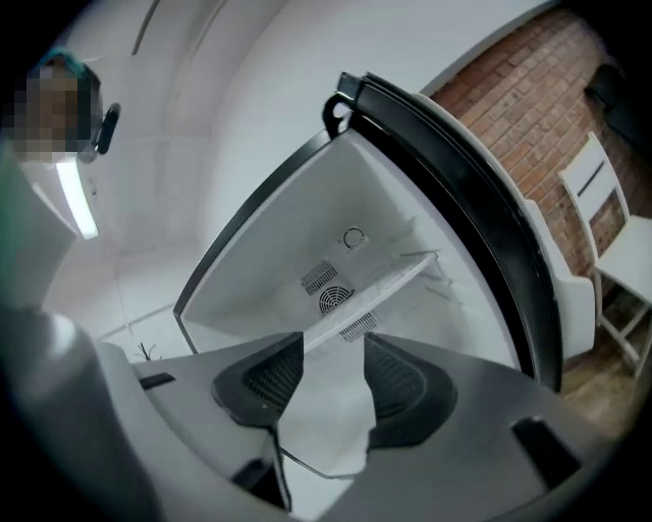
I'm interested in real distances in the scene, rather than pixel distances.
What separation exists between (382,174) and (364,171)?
3.0 centimetres

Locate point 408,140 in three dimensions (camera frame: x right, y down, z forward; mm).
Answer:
(61, -90, 91)

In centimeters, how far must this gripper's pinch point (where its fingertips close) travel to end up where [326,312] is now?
24.7

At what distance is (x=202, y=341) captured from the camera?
204mm

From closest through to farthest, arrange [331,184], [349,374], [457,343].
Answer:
[331,184] → [457,343] → [349,374]

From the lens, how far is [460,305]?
162 mm

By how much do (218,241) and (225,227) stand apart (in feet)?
0.07

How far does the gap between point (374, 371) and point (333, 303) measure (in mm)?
245

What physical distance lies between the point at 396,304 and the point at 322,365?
248mm

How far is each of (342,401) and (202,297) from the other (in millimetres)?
435

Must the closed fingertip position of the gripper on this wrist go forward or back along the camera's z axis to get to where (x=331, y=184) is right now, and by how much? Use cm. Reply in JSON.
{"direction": "forward", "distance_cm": 7.2}

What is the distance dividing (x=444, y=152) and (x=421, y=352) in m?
0.13

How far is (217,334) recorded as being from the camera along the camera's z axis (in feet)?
0.77

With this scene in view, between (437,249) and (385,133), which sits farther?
(437,249)

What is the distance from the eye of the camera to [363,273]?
329 millimetres

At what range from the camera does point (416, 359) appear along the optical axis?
0.06 m

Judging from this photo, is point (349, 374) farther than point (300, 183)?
Yes

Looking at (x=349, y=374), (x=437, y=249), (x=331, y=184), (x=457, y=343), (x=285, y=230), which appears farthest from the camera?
(x=349, y=374)

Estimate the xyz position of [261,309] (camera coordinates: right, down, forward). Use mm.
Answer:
(-174, 130, 375)

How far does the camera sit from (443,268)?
150 mm

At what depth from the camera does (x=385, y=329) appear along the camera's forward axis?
31.9 centimetres

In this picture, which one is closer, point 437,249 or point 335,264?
point 437,249

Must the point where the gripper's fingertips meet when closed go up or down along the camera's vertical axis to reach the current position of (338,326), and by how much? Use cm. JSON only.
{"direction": "down", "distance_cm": 2.5}

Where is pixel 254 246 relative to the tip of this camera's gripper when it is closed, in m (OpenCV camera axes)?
(-0.092, -0.071, 0.089)

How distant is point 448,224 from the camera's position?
0.364 feet

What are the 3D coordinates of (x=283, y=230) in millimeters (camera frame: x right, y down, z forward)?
(-62, -41, 210)

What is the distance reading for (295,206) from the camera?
0.595 feet
